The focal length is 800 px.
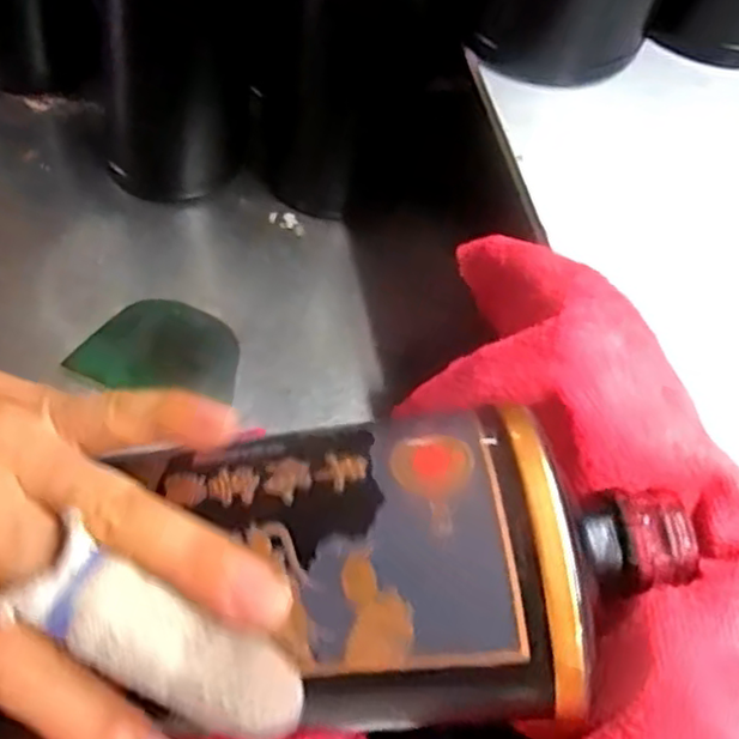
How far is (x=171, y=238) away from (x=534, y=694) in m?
0.289

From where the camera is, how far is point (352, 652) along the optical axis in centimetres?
19.0

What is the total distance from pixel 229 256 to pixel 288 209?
5.0 cm

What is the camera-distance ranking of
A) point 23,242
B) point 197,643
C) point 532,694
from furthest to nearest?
point 23,242
point 532,694
point 197,643

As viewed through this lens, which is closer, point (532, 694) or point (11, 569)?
point (11, 569)

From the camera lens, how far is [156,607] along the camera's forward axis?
174mm

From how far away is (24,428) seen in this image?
197mm

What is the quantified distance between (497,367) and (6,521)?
151 mm

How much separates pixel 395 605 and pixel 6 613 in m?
0.087

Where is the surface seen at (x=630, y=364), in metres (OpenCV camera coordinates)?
(0.069, -0.002, 0.236)

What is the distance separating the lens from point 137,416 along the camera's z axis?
0.196 metres

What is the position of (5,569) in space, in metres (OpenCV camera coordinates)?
(-0.084, 0.046, 0.174)

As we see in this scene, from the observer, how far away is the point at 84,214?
1.356 feet

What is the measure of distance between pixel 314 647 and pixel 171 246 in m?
0.271

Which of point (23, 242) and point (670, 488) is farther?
point (23, 242)

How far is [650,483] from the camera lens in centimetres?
22.8

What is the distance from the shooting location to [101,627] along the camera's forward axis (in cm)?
16.9

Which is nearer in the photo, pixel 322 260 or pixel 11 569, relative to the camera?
pixel 11 569

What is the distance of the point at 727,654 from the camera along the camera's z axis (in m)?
0.202

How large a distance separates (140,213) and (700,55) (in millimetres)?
275

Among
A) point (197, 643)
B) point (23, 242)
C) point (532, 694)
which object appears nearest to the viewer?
point (197, 643)

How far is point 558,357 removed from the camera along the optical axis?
0.238m

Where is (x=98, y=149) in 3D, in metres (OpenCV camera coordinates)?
(-0.158, -0.129, 0.438)
